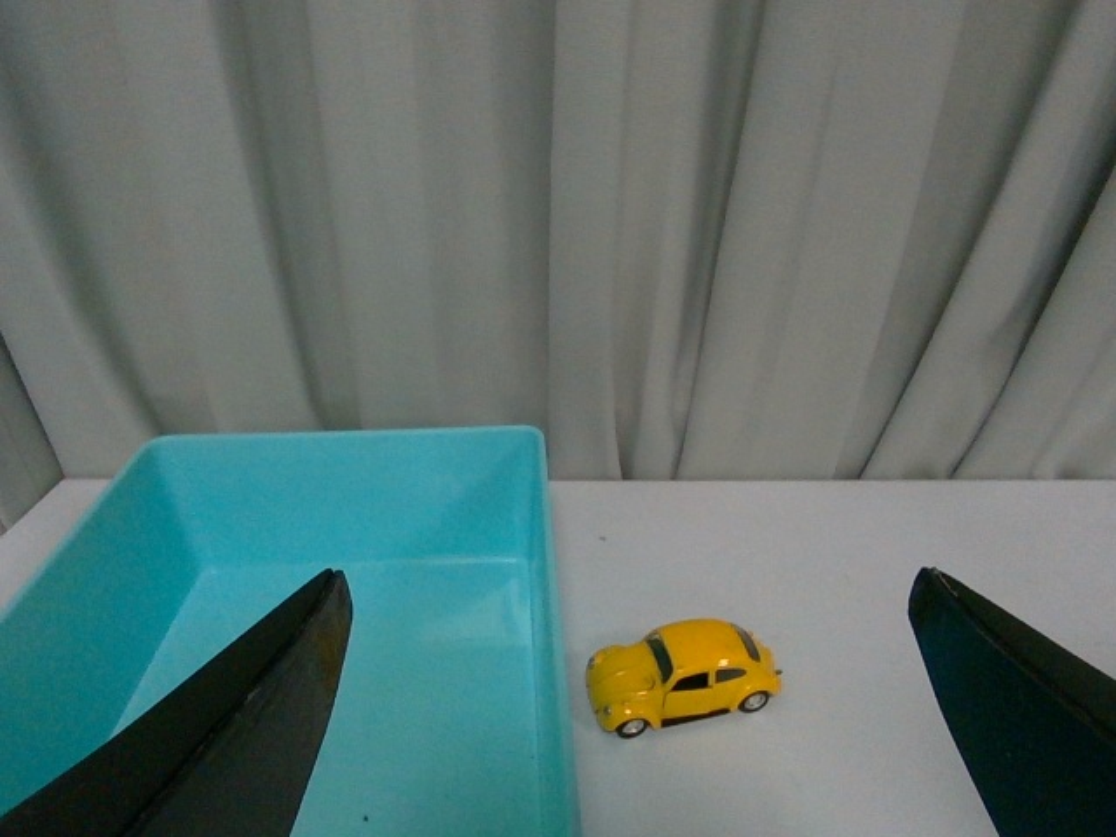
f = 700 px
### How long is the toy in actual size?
It measures roughly 0.103 metres.

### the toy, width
Looks like 0.050 metres.

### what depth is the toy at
That's 0.360 metres.

